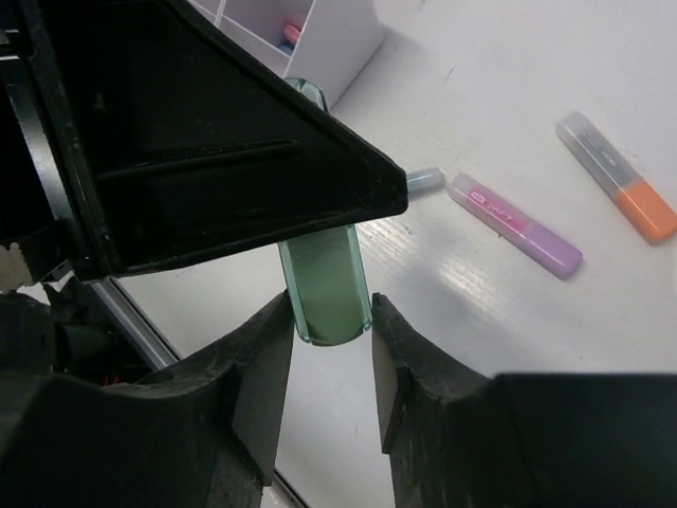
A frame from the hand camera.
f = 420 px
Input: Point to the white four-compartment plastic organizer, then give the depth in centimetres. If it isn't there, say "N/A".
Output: 344,42, 37 cm
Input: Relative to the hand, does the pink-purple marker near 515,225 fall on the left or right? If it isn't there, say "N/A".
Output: right
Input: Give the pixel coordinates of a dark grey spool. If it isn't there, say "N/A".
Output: N/A
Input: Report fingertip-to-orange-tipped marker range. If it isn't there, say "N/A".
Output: 27 cm
